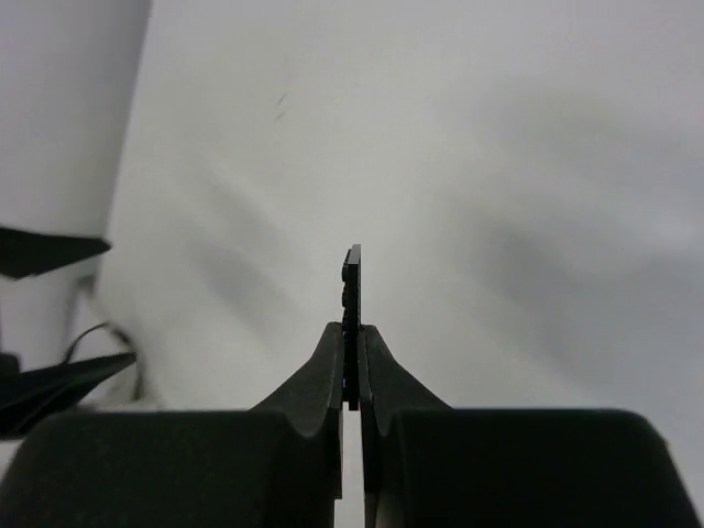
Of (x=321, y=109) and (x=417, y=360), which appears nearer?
(x=417, y=360)

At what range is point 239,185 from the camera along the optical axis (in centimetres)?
52.3

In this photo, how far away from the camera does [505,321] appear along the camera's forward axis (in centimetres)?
33.0

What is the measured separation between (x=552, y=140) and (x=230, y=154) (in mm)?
377

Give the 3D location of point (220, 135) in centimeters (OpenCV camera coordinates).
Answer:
(-17.6, -16.8, 54.2)

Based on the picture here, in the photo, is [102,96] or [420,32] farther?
[102,96]

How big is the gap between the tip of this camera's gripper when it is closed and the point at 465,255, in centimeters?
22.0

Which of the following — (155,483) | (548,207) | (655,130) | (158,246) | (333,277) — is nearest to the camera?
(155,483)

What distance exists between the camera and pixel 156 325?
0.655 m

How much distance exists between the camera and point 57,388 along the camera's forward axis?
0.272 metres

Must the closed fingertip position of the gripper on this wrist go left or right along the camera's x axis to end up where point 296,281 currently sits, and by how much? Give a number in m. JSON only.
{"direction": "left", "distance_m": 0.066}

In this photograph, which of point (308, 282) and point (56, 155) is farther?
point (56, 155)

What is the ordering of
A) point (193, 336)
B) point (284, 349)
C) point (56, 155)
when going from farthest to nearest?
1. point (56, 155)
2. point (193, 336)
3. point (284, 349)

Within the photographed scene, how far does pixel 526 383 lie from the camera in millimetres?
322

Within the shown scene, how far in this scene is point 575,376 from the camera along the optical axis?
30.1cm

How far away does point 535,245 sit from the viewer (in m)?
0.315

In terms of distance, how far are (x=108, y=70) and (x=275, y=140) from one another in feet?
1.450

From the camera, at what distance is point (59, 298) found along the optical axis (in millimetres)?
865

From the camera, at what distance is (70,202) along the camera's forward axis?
0.782 metres

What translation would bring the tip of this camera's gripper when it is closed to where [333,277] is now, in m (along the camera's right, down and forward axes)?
(-0.024, -0.013, 0.286)

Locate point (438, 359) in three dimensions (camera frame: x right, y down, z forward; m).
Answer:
(0.066, 0.076, 0.366)

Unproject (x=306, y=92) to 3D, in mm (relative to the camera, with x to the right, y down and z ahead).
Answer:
(-56, -184, 450)

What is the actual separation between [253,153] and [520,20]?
1.025 feet

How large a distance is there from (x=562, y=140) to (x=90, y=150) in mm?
780

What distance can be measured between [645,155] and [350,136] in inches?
9.66

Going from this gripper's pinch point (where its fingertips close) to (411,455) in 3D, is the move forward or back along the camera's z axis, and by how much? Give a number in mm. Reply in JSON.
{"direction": "back", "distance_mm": 114}

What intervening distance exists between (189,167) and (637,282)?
1.756ft
